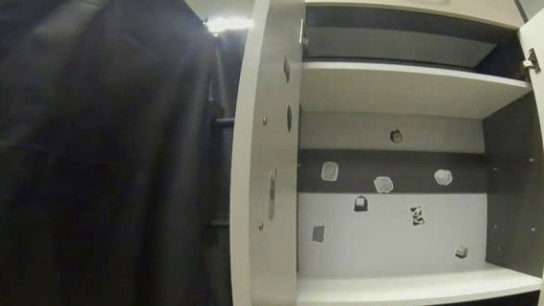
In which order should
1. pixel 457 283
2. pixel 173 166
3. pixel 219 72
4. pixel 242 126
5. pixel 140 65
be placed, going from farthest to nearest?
pixel 219 72 → pixel 173 166 → pixel 140 65 → pixel 457 283 → pixel 242 126

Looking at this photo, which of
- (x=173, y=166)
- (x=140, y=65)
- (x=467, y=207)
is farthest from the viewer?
(x=173, y=166)

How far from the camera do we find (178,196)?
96.3 cm

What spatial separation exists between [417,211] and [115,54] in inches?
35.69

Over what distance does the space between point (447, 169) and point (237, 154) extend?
667 millimetres

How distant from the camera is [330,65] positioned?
1.767ft

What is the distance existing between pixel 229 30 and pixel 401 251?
3.784 ft

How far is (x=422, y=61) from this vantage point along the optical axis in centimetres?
72.9

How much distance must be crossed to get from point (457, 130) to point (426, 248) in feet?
1.207

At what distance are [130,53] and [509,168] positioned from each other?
3.334 feet

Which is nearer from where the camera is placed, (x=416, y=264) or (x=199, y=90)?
(x=416, y=264)

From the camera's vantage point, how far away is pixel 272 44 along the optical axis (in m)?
0.284

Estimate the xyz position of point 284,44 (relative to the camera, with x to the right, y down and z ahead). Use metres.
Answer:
(0.009, -0.148, 0.348)

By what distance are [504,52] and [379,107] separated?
36.0 cm

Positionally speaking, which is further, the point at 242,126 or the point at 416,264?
the point at 416,264

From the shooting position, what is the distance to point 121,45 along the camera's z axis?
70.6 centimetres

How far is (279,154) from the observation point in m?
0.330

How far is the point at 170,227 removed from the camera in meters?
0.904

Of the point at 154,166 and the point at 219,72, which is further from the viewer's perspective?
the point at 219,72

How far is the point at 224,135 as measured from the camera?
3.594 feet

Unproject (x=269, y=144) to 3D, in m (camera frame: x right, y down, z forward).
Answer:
(-0.003, -0.008, 0.279)

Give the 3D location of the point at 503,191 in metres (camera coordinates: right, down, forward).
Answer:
(0.534, 0.088, 0.557)

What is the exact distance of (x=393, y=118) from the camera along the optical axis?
0.748 metres
